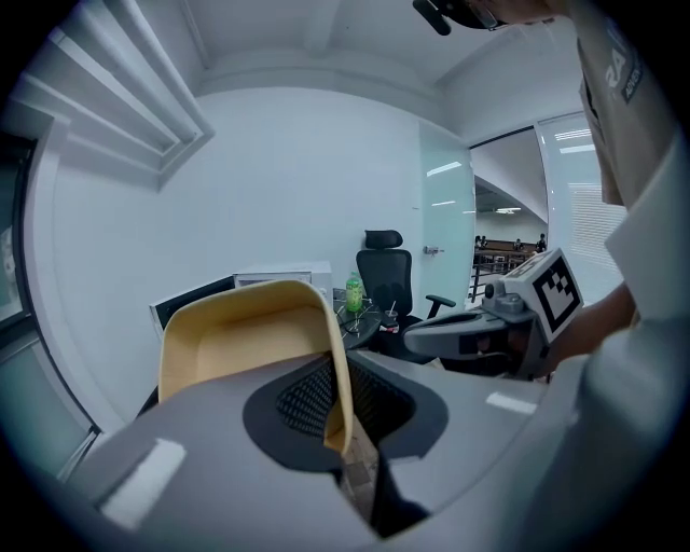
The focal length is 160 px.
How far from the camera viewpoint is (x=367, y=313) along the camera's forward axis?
0.837 m

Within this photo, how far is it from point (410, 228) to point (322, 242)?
83.9cm

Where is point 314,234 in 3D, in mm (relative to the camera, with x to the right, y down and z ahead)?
(-234, -312, 1252)

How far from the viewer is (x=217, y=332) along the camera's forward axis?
0.135 meters

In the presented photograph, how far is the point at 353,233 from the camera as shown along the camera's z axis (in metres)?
1.334

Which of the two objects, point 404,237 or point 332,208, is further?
point 404,237

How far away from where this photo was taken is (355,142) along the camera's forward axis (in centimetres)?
118.1

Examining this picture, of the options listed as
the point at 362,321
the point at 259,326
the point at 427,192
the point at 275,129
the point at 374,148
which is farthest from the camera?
the point at 427,192

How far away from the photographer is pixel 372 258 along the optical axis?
1.243 m

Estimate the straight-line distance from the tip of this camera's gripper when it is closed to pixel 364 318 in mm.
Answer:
695

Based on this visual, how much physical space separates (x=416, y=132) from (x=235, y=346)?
2119 mm

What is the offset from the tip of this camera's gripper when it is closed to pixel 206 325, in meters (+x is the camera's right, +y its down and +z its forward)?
(-0.147, -0.001, 0.022)

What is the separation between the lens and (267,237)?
115.8 centimetres

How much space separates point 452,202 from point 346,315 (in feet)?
5.597

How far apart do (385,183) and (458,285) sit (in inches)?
57.14

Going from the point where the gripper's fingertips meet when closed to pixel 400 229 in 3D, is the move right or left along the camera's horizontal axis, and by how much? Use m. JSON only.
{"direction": "right", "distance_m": 0.516}

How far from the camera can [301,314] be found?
0.433 feet

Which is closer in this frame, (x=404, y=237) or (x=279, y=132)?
(x=279, y=132)

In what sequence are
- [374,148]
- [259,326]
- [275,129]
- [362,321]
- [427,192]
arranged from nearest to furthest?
[259,326] < [362,321] < [275,129] < [374,148] < [427,192]

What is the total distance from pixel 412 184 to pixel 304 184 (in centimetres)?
100.7

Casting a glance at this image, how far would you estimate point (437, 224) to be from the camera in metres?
1.518

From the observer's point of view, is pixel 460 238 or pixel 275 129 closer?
pixel 275 129

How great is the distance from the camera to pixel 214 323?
134 millimetres

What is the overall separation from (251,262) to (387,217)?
1202 millimetres

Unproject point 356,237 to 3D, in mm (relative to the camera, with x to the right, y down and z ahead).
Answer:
(104, -306, 1348)

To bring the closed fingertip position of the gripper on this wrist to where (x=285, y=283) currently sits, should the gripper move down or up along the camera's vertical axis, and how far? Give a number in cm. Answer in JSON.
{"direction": "up", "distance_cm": 4.7}

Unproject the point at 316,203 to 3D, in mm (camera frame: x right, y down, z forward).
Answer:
(-216, -556, 1207)
